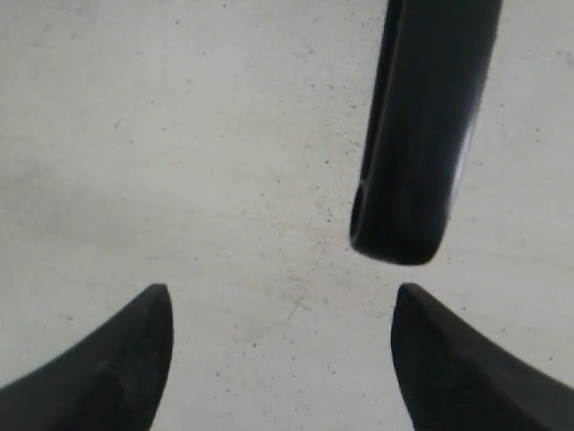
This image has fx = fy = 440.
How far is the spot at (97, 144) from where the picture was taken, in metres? Around 0.162 metres
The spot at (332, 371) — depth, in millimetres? Around 164 millimetres
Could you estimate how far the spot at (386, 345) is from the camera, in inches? Around 6.4 inches
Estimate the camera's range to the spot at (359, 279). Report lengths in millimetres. Around 161 millimetres
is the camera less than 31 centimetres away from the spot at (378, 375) Yes
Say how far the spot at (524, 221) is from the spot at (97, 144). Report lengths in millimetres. Around 155 millimetres
